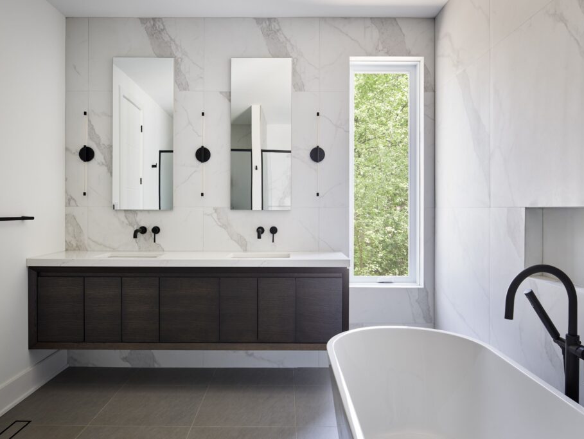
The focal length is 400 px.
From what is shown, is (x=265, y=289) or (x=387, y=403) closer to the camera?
(x=387, y=403)

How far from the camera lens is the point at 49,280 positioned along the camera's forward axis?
2615 millimetres

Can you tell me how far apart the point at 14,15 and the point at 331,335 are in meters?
2.85

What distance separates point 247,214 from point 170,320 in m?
0.99

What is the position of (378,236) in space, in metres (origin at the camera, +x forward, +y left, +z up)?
(3.28, -0.72, -0.14)

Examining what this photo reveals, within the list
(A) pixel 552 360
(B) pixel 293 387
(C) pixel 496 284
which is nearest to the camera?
(A) pixel 552 360

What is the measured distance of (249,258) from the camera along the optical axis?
8.71 ft

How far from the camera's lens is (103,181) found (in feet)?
10.2

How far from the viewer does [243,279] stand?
2608 millimetres

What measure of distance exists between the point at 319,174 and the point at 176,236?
4.04 ft

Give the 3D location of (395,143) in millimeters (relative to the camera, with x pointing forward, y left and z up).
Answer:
(3264, -853, 628)

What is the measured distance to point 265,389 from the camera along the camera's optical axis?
2.70 metres

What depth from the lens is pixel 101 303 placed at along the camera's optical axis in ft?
8.56

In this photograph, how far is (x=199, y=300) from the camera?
2.61m

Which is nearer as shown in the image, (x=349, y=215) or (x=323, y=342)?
(x=323, y=342)

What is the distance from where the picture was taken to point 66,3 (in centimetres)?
288

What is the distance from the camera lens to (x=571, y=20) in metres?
1.64

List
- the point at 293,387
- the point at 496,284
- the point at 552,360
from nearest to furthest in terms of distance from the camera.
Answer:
1. the point at 552,360
2. the point at 496,284
3. the point at 293,387

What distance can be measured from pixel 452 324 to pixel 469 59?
1.79m

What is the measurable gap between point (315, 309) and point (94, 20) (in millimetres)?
2773

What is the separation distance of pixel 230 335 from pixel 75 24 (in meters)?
2.65

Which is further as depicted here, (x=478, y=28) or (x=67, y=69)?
(x=67, y=69)

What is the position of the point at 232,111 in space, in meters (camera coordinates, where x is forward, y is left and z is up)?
(3.10, 0.46, 0.84)
